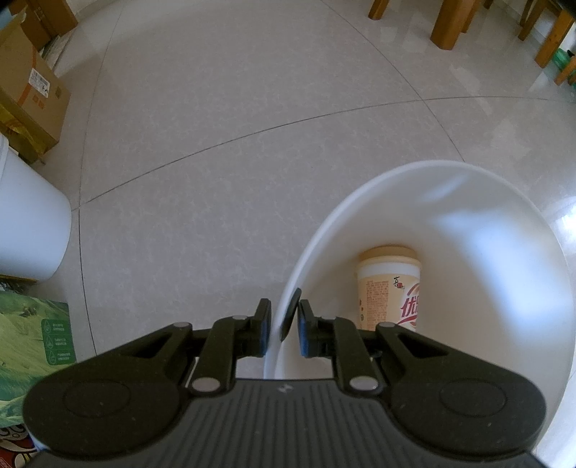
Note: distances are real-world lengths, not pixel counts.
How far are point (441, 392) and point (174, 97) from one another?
61.7cm

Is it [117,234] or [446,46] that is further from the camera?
[446,46]

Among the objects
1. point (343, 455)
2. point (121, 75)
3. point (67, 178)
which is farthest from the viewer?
point (121, 75)

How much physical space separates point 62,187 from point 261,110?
1.532ft

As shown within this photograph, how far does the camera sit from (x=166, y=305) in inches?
14.34

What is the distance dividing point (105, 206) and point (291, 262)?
1.168 feet

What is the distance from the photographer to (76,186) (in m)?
0.42

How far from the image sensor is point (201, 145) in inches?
17.38

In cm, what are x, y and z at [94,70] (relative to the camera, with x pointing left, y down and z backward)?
(60.1, -52.8, -54.0)

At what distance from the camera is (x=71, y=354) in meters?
0.32

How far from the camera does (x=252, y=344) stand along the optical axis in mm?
102

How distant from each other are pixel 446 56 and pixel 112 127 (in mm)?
927

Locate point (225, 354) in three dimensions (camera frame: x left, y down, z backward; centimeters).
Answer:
(1.9, 3.6, -7.5)

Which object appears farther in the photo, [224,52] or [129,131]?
[224,52]

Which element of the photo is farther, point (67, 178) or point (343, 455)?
point (67, 178)

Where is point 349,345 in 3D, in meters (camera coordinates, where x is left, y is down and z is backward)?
(-0.021, 0.035, -0.081)

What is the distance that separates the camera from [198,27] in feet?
1.86

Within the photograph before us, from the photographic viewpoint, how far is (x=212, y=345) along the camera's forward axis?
80mm

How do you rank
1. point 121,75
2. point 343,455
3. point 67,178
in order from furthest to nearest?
point 121,75, point 67,178, point 343,455

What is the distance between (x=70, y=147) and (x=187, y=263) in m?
0.45

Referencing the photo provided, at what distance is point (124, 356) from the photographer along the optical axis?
6.6 centimetres

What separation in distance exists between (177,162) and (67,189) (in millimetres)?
283

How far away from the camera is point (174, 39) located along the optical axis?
1.824ft
